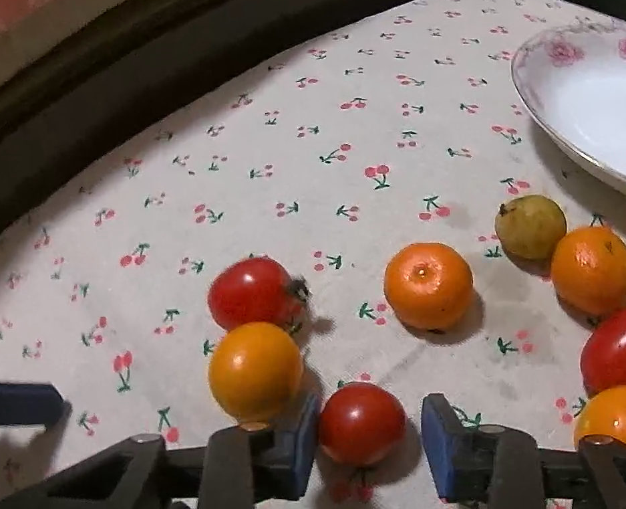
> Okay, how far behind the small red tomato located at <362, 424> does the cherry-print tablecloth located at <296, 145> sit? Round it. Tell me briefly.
That's about 6 inches.
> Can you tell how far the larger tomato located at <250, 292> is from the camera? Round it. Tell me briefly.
Somewhere near 7 inches.
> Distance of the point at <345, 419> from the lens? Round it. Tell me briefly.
5 inches from the camera.
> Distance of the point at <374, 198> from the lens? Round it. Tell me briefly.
The depth is 10 inches.
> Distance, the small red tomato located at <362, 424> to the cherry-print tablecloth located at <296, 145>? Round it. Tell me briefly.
About 7 inches, straight-line.
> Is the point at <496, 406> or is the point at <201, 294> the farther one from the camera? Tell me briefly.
That's the point at <201, 294>.
